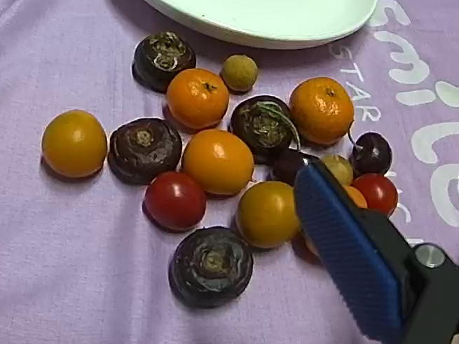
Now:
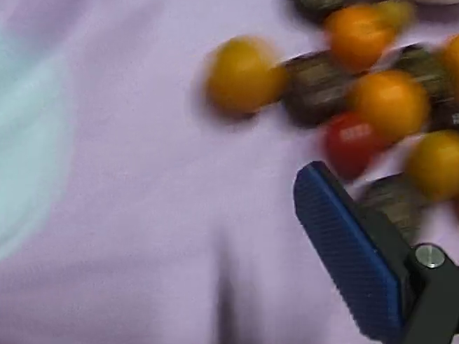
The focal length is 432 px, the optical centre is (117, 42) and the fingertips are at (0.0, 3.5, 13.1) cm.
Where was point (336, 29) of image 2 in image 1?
[172, 93]
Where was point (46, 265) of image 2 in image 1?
out of view
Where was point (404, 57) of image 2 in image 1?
[245, 111]
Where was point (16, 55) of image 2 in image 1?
out of view
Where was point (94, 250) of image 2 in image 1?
out of view
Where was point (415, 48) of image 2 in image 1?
[258, 100]
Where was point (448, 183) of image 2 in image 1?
[276, 229]
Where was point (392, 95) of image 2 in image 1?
[216, 153]
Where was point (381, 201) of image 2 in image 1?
[198, 251]
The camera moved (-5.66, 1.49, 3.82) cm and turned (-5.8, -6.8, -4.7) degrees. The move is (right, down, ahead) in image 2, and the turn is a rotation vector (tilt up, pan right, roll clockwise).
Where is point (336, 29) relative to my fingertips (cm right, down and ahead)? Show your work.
In image 1: (172, 93)
Lens distortion: too large to triangulate
Depth ≈ 20.7 cm
Right of the camera ≈ 11.5 cm
Down from the camera ≈ -0.7 cm
Offset = (right, down, depth) - fingertips = (11.5, -0.7, 20.7) - (0.0, 3.5, 13.1) = (11.5, -4.2, 7.6) cm
Between the fingers? no
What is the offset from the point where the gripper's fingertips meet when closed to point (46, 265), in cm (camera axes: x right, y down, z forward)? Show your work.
In image 1: out of view, so can't triangulate
Depth ≈ 14.3 cm
Right of the camera ≈ -2.6 cm
Down from the camera ≈ 8.3 cm
Offset = (right, down, depth) - fingertips = (-2.6, 8.3, 14.3) - (0.0, 3.5, 13.1) = (-2.6, 4.8, 1.2) cm
Between the fingers? no
